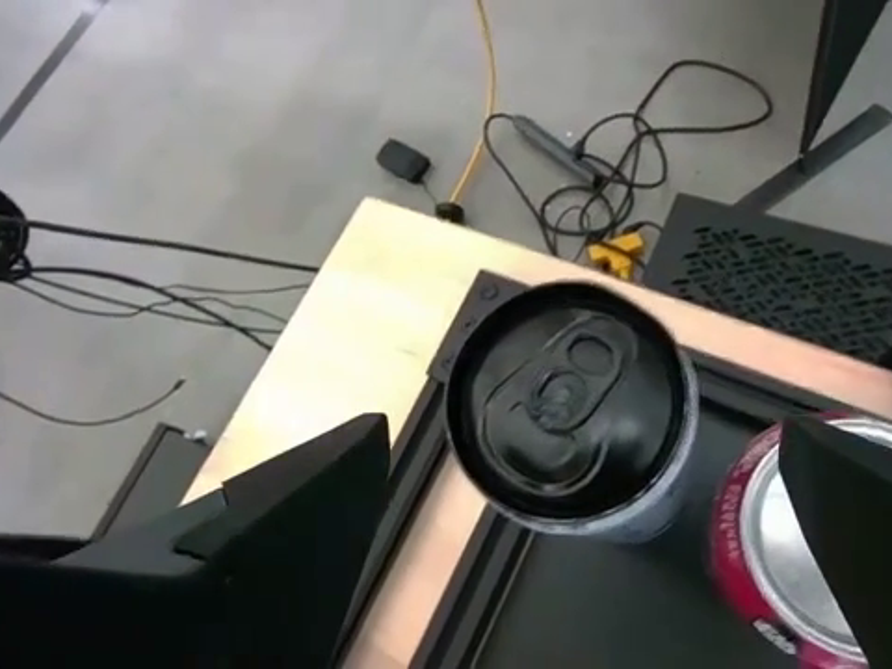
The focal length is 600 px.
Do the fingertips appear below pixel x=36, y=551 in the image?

no

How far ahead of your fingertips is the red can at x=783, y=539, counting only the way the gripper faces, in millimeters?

35 mm

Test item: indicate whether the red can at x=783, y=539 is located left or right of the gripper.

right

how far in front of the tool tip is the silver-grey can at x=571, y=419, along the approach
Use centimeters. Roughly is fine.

3 cm

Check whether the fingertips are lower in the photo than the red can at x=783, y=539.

no

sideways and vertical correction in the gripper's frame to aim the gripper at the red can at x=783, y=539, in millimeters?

right 56 mm; down 48 mm

